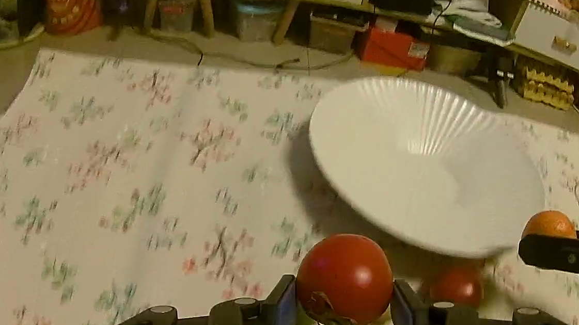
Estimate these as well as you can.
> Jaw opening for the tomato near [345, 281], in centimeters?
~3.7 cm
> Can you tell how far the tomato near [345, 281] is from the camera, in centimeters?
~13.6 cm
